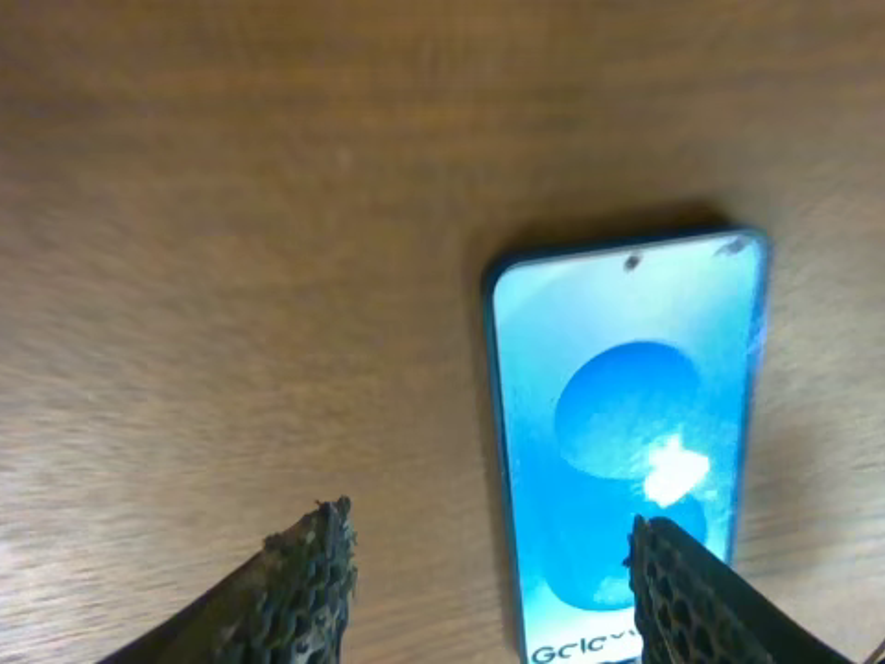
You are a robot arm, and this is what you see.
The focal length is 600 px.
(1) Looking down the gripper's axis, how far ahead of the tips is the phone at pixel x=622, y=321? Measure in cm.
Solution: Roughly 6.2 cm
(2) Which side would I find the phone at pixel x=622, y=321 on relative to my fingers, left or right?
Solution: Right
